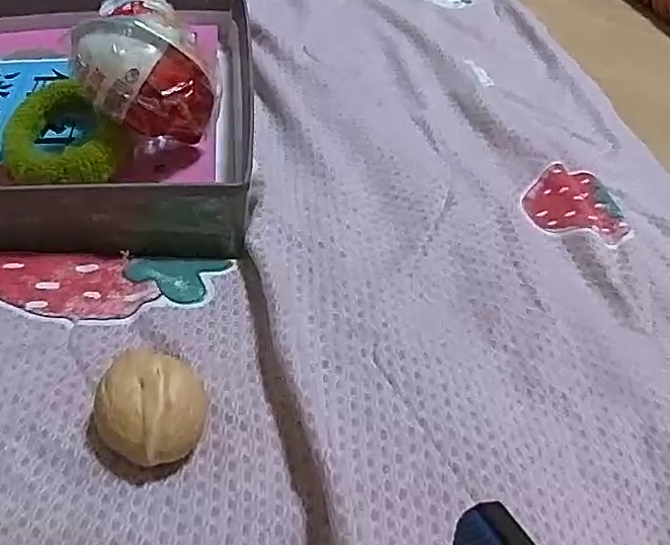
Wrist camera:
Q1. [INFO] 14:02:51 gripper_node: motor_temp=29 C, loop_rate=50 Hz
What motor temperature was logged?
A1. The logged motor temperature was 29 C.

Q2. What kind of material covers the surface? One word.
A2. Fabric

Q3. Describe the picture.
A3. A round tan walnut sits on a pale pink cloth with strawberry designs, near an open box holding a fuzzy green ring and a red and white item in clear plastic.

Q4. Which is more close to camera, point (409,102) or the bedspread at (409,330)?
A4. the bedspread at (409,330)

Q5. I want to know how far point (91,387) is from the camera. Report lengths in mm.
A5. 187 mm

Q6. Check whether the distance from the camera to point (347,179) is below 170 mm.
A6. nope

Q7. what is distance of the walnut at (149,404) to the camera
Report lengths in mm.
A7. 159 mm

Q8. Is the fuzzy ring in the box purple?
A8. No, it's green.

